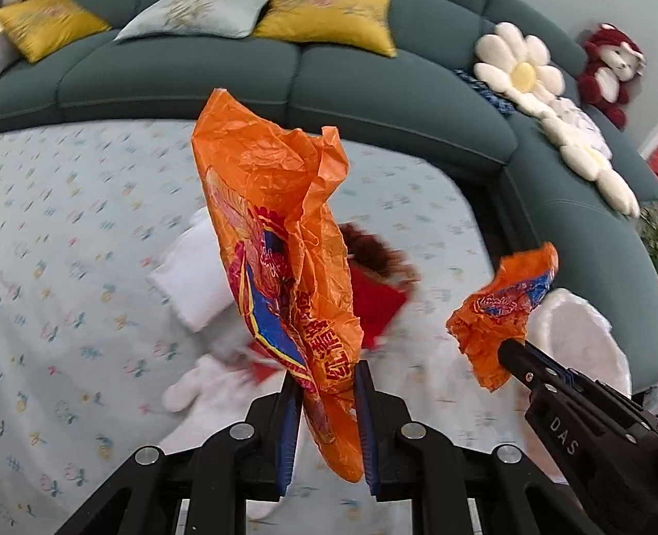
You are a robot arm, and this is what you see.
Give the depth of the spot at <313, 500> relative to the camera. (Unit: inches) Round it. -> 7in
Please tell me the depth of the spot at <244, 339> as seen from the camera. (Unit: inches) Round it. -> 9in
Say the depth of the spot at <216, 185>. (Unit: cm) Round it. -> 10cm
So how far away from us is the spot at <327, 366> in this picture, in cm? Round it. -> 11cm
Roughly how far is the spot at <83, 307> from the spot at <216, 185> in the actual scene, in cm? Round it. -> 22cm
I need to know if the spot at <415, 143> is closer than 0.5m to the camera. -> no
